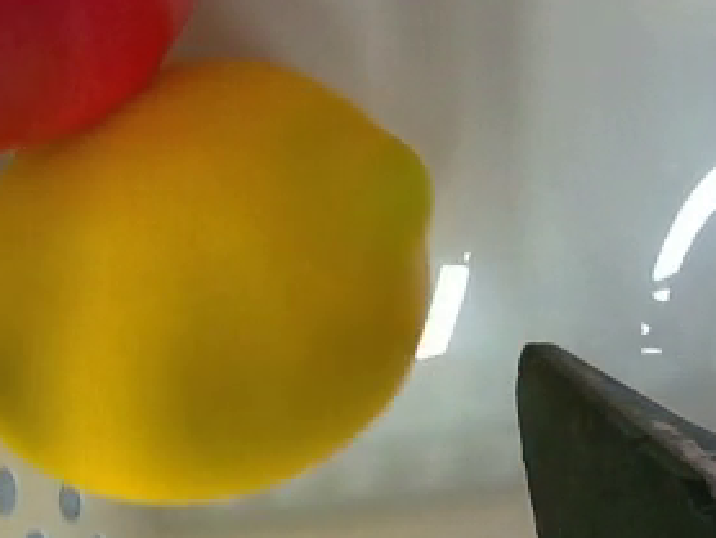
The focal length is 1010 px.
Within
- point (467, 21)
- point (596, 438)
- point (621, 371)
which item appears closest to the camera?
point (596, 438)

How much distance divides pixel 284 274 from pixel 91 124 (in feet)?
0.105

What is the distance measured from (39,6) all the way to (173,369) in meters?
0.049

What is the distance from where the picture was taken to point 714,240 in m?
0.175

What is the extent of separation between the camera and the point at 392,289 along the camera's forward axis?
0.135 m

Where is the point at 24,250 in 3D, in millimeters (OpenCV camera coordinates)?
(-45, -2, 132)

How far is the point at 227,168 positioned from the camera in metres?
0.126

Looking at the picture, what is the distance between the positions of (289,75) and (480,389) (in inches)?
3.19

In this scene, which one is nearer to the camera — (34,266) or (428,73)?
(34,266)

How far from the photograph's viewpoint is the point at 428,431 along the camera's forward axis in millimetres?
200

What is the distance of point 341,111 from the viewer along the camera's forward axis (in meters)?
0.136

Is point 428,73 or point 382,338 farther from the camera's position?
point 428,73

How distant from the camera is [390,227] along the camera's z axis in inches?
5.26

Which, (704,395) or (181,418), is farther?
(704,395)

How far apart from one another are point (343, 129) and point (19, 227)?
1.81 inches

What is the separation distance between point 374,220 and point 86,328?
0.040 meters

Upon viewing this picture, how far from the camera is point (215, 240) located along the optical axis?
0.410 ft

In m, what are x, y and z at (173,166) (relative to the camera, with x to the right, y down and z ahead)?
(-0.024, -0.013, 0.126)

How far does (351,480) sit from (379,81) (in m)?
0.084

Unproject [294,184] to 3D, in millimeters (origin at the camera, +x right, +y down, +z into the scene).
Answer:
(-8, -11, 128)

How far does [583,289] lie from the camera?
0.598ft

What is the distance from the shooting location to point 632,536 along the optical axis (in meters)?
0.108

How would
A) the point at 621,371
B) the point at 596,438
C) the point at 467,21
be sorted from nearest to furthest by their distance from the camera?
the point at 596,438 < the point at 467,21 < the point at 621,371
